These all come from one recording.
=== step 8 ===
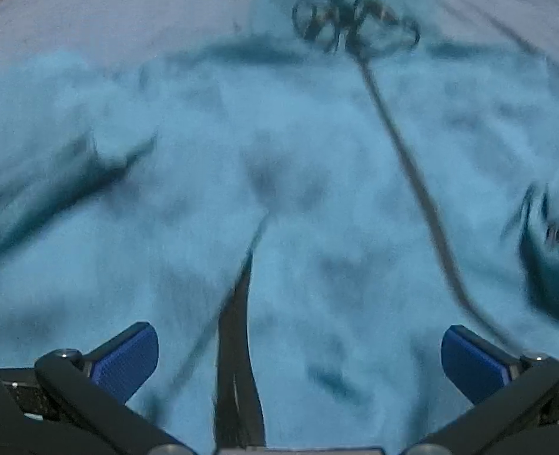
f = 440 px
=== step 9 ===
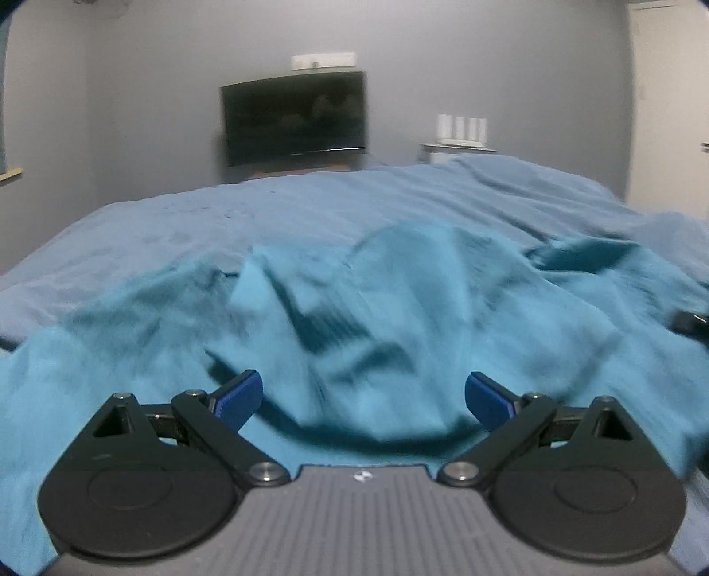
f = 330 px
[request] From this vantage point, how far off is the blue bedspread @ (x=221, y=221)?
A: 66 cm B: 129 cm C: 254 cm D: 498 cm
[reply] A
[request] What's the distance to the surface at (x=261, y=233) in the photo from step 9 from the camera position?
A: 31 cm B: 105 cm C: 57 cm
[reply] C
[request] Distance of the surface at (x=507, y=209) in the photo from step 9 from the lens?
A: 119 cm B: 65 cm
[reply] B
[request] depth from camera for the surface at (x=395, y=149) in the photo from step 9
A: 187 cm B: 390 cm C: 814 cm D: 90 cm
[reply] A
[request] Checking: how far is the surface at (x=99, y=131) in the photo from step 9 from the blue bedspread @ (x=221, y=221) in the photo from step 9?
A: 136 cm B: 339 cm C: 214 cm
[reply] C
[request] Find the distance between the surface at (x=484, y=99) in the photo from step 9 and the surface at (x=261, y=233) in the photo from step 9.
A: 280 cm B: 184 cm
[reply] B
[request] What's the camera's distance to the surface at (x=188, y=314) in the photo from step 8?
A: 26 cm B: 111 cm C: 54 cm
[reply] A
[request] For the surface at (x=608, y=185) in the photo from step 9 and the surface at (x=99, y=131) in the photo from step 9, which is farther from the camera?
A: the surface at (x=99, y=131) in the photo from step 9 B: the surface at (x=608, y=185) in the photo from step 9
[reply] B
